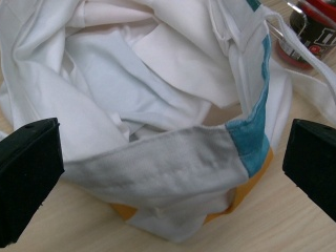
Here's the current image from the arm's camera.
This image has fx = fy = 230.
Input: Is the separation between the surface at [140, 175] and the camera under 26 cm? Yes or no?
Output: yes
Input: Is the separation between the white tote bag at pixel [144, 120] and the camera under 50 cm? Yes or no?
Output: yes
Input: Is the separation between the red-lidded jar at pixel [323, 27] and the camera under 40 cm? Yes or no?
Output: yes
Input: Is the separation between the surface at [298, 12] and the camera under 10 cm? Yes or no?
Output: no
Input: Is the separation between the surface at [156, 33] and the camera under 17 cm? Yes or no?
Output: no
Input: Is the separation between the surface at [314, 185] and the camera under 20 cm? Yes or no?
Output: yes
